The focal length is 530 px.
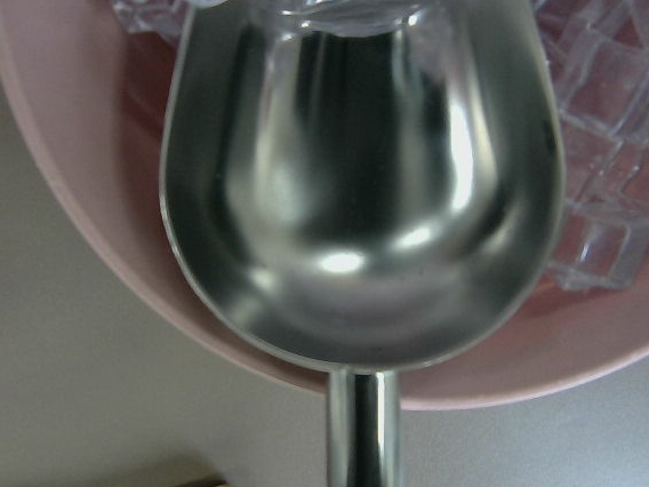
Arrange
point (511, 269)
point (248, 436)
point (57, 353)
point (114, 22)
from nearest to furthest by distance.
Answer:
point (511, 269)
point (114, 22)
point (57, 353)
point (248, 436)

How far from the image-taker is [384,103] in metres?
0.140

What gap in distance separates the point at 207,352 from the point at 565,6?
7.84 inches

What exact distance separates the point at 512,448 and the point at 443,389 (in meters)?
0.162

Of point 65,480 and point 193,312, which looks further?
point 65,480

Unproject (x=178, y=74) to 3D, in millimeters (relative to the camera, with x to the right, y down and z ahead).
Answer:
(-36, -42, 131)

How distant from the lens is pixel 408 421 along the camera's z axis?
0.885 ft

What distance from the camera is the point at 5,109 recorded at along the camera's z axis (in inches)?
8.07

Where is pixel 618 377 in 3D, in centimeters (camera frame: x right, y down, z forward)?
(14.6, 6.7, 26.6)

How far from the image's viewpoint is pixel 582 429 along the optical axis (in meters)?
0.278

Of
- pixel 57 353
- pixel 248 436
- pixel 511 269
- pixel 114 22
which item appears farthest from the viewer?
pixel 248 436

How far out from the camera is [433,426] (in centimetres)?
27.2

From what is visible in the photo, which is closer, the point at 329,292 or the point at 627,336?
the point at 329,292

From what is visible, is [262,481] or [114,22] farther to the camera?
[262,481]

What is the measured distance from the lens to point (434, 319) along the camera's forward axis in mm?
127

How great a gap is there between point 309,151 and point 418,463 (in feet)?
0.679

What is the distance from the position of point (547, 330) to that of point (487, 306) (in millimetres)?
45

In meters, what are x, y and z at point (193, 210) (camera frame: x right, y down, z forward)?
(-0.033, -0.008, 0.131)

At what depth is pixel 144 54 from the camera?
0.527ft

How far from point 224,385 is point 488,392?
146 mm

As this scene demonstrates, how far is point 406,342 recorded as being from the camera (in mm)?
124

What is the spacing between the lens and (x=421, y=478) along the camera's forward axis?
11.22 inches

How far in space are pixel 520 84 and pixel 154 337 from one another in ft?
0.624
